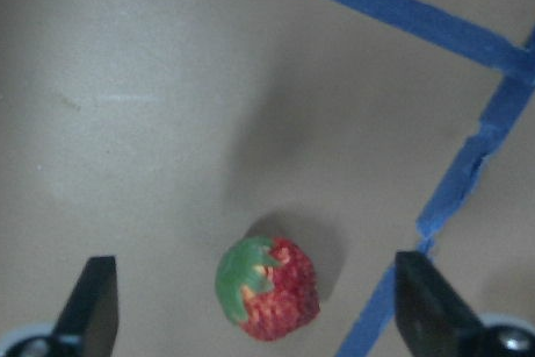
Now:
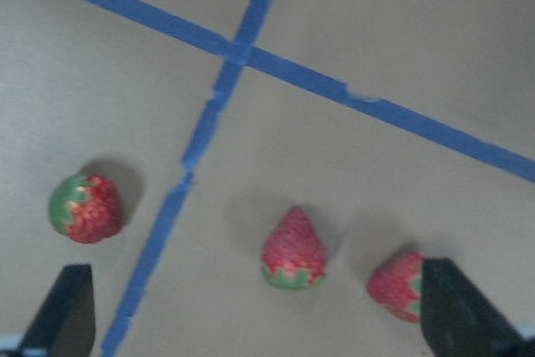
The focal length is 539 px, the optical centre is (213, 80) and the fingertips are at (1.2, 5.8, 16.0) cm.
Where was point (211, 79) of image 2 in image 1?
[479, 105]
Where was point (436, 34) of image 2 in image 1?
out of view
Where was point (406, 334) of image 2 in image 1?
out of view
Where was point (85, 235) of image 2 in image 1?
[262, 334]
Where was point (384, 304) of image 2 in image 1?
out of view
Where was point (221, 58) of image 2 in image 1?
[499, 73]
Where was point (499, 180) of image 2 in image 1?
out of view
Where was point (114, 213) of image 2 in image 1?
[306, 309]
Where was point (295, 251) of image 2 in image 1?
out of view
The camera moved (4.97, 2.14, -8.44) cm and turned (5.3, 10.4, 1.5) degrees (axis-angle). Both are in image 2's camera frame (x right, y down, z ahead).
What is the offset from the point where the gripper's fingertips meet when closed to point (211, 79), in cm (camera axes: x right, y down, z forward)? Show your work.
Match in image 1: (479, 105)
Lens distortion: small
Without the rotation = (479, 105) rotated by (-5.3, -10.4, -1.5) degrees = (369, 147)
Shift in x = 369 - 211 = 158 px
Pixels from centre = 369 - 213 = 156 px
Depth = (focal length × move right - pixels from centre × move ahead) / shift = (539 × 4.97 - 156 × (-8.44)) / 158 = (2678.83 - (-1316.64)) / 158 = 3995.47 / 158 = 25.3 cm
Right of the camera = (x - centre x) × depth / focal length = (211 - 213) × 25.3 / 539 = -0.1 cm
Down from the camera = (y - centre y) × depth / focal length = (79 - 80) × 25.3 / 539 = 0.0 cm
Offset = (right, down, depth) - fingertips = (-0.1, 0.0, 25.3) - (1.2, 5.8, 16.0) = (-1.3, -5.8, 9.3) cm
If I closed now, would that point be between the fingertips? no
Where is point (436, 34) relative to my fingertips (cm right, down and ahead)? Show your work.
Match in image 1: out of view, so can't triangulate
Estimated depth ≈ 24.8 cm
Right of the camera = (x - centre x) × depth / focal length = (436 - 213) × 24.8 / 539 = 10.3 cm
Down from the camera = (y - centre y) × depth / focal length = (34 - 80) × 24.8 / 539 = -2.1 cm
Offset = (right, down, depth) - fingertips = (10.3, -2.1, 24.8) - (1.2, 5.8, 16.0) = (9.1, -7.9, 8.8) cm
If I closed now, would that point be between the fingertips? no
